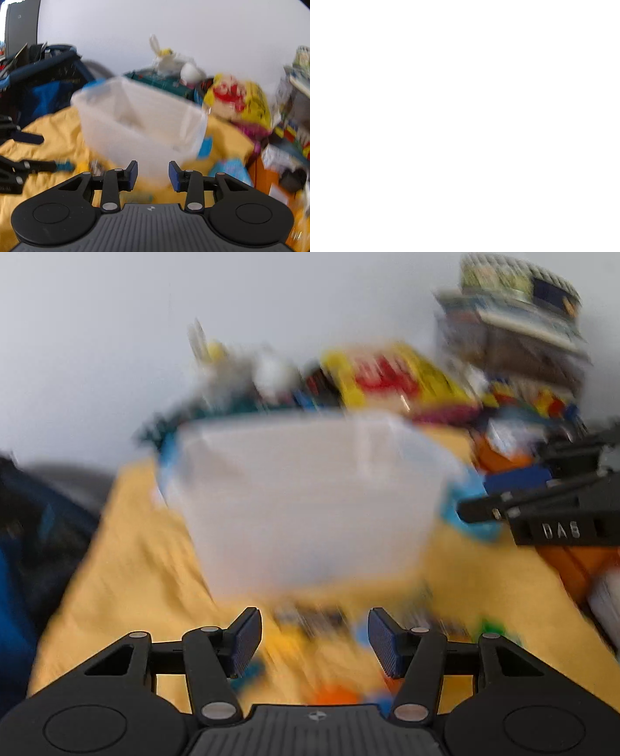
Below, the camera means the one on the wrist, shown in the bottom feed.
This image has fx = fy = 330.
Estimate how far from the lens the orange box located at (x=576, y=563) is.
Maybe 31.9 cm.

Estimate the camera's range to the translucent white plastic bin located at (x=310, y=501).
Looks like 26.4 cm.

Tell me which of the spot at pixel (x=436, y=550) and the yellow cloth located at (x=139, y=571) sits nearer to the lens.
The closer one is the yellow cloth located at (x=139, y=571).

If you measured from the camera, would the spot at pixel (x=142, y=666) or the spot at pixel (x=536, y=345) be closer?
The spot at pixel (x=142, y=666) sits closer.

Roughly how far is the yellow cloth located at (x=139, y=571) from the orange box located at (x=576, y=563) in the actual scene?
Around 54.5 cm.

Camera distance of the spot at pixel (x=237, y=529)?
It's roughly 26.5 cm from the lens.

